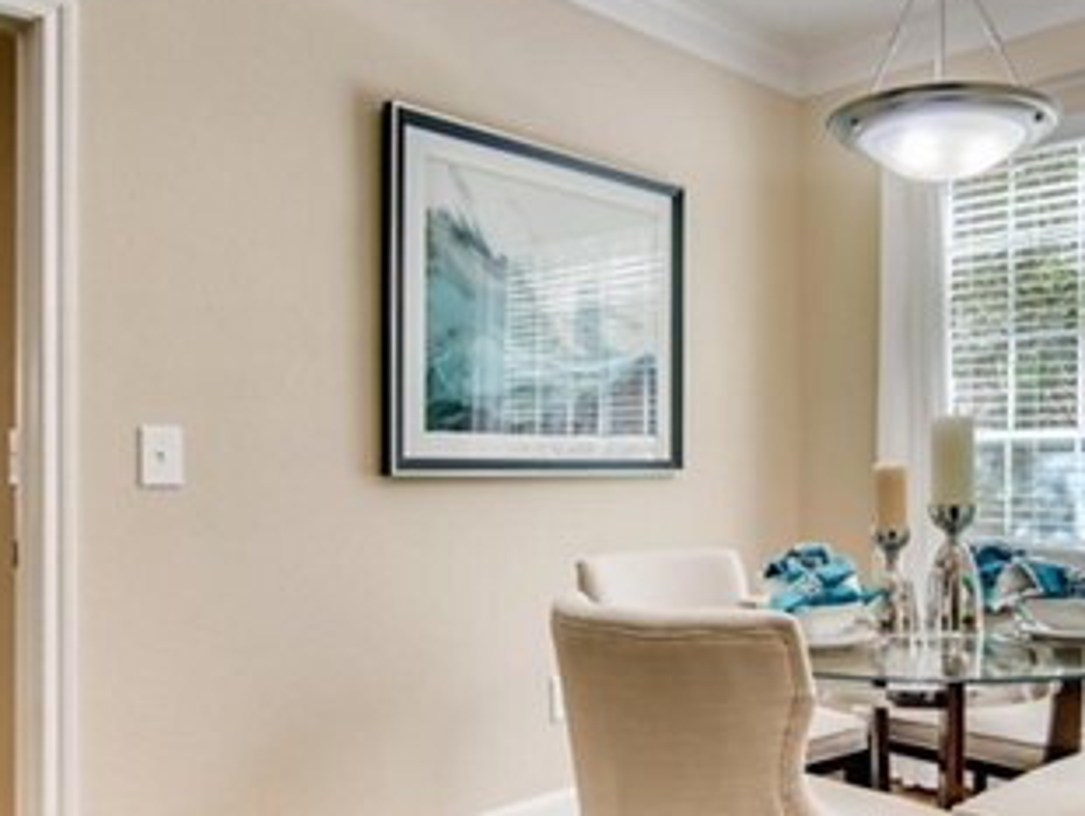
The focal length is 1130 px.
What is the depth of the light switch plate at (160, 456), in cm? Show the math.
Edges: (160, 423), (160, 489)
True span ≈ 14.1 cm
Apparent span = 489 - 423 = 66 px
Distance from the camera = focal length * true span / apparent span = 1130 * 14.1 / 66 = 241.4 cm
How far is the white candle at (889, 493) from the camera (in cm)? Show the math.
Edges: (891, 464), (891, 530)
True span ≈ 13.8 cm
Apparent span = 530 - 464 = 66 px
Distance from the camera = focal length * true span / apparent span = 1130 * 13.8 / 66 = 236.3 cm
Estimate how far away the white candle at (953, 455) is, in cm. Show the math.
Edges: (953, 415), (953, 506)
True span ≈ 18.7 cm
Apparent span = 506 - 415 = 91 px
Distance from the camera = focal length * true span / apparent span = 1130 * 18.7 / 91 = 232.2 cm
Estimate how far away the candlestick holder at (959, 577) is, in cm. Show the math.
Edges: (956, 504), (956, 633)
True span ≈ 27.6 cm
Apparent span = 633 - 504 = 129 px
Distance from the camera = focal length * true span / apparent span = 1130 * 27.6 / 129 = 241.8 cm
